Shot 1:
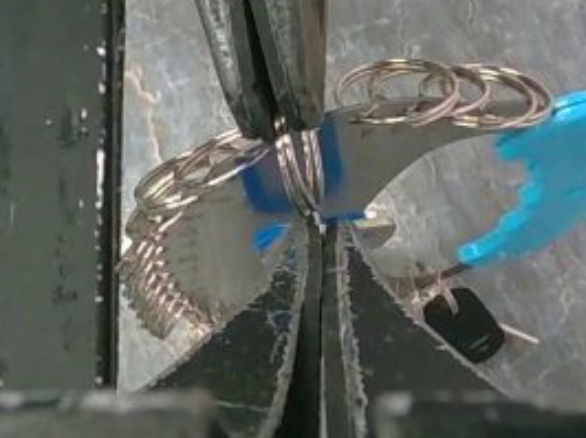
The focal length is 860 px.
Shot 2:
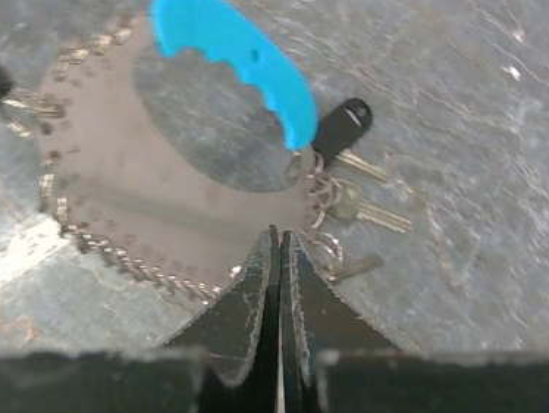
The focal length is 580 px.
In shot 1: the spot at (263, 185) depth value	148 millimetres.
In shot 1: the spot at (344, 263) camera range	127 millimetres.
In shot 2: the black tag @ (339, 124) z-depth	328 millimetres.
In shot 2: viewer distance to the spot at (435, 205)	325 millimetres.
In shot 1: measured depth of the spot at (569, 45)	374 millimetres.
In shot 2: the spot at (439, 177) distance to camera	328 millimetres.
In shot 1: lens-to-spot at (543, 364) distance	339 millimetres.
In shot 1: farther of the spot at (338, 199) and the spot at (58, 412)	The spot at (338, 199).
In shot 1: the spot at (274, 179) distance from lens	147 millimetres.
